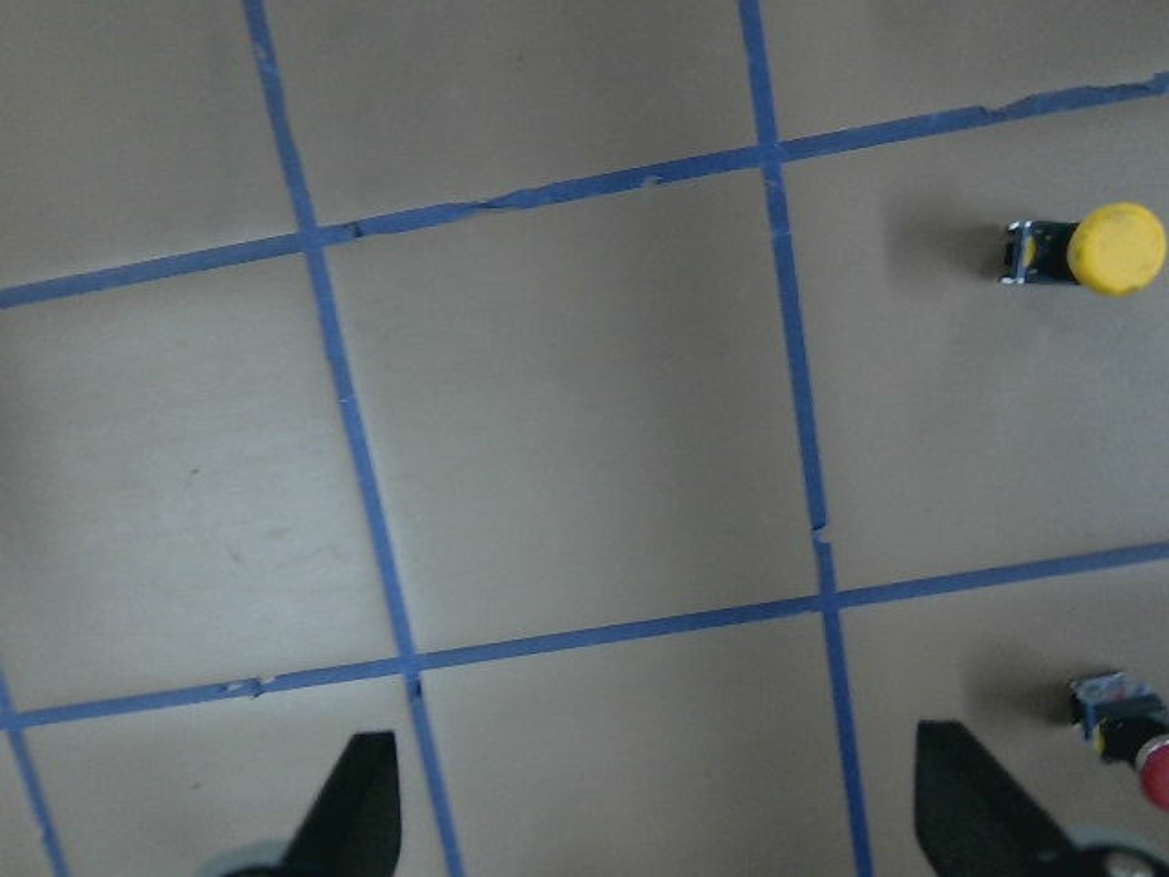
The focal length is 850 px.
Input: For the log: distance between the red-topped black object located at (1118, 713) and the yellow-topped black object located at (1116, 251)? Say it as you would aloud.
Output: twenty-five centimetres
